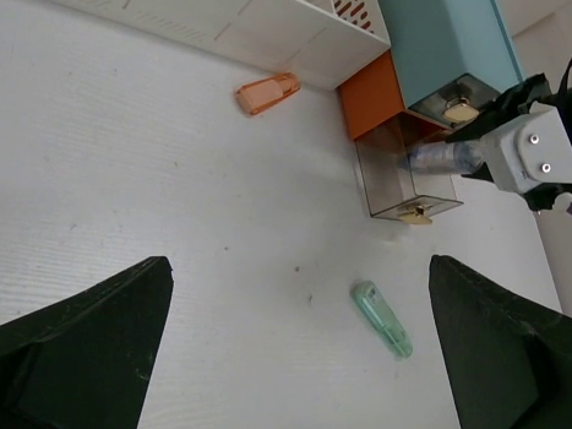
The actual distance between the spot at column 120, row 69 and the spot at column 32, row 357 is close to 32.1 centimetres.
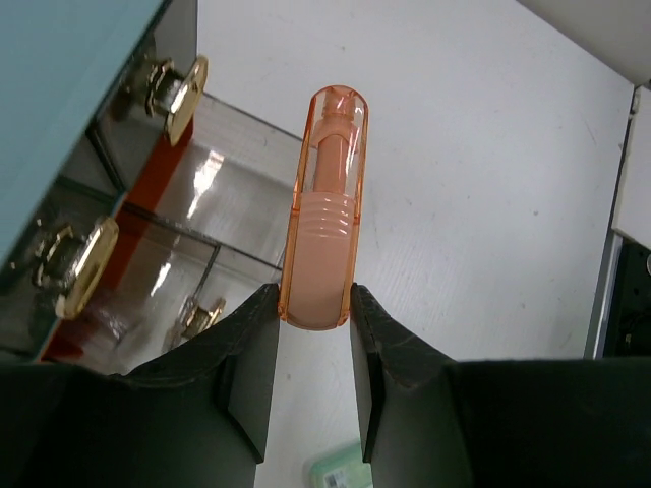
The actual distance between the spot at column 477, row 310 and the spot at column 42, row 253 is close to 29.2 centimetres.
